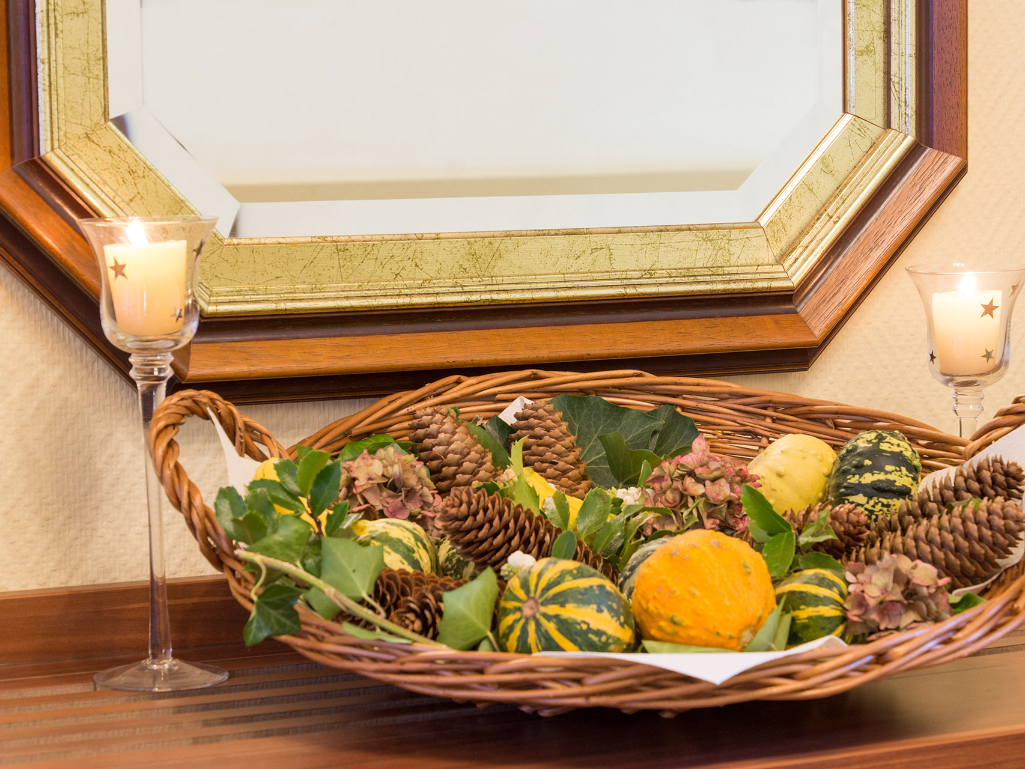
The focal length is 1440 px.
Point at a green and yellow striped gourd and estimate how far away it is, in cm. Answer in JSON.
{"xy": [563, 610], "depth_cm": 79.3}
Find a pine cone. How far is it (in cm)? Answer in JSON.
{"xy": [503, 531], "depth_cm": 86.9}
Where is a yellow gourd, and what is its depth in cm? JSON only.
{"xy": [703, 592], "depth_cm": 79.3}
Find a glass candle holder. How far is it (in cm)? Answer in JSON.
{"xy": [149, 343], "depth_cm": 92.4}
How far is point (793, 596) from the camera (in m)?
0.84
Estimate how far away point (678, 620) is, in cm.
79.3
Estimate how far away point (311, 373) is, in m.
1.10
